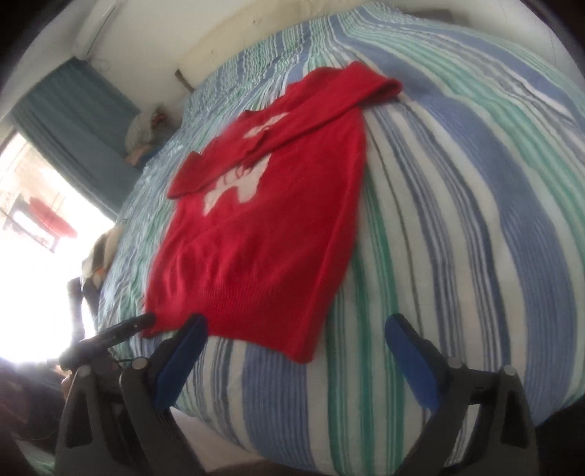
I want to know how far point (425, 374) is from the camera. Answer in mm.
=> Point (425, 374) sits about 60 mm away.
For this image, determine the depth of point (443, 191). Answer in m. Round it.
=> It's roughly 0.13 m from the lens.
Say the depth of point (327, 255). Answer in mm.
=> Maybe 140 mm.
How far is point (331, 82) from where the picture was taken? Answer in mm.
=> Approximately 286 mm.
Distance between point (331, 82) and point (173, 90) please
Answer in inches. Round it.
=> They're about 84 in apart.
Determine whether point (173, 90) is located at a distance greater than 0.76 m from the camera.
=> yes
